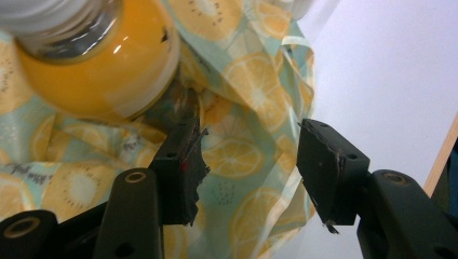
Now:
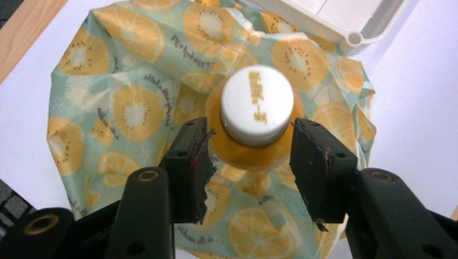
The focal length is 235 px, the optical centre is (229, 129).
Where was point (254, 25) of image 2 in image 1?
out of view
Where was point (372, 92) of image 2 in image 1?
[310, 52]
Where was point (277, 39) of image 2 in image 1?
out of view
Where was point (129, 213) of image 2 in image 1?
on the gripper
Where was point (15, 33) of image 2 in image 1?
out of view
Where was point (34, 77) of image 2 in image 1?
out of view
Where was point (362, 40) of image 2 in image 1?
out of view
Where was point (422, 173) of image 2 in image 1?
[381, 152]
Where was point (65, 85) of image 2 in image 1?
out of view
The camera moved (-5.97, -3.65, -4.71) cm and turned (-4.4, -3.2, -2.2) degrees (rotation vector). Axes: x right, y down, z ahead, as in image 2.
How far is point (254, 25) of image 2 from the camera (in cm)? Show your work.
In image 1: out of view, so can't triangulate
Depth ~ 20.2 cm
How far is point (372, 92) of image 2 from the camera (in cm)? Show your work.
In image 1: (310, 52)
Lens distortion: small
Corrected for the turn = (310, 52) rotated by (4.4, 3.2, 2.2) degrees = (331, 33)
Shift in y = 33 - 92 = -59 px
Pixels from centre = 33 - 129 = -96 px
Depth = (focal length * move down - pixels from centre * move ahead) / shift = (235 * (-3.65) - (-96) * (-4.71)) / (-59) = (-857.75 - 452.16) / (-59) = -1309.91 / (-59) = 22.2 cm
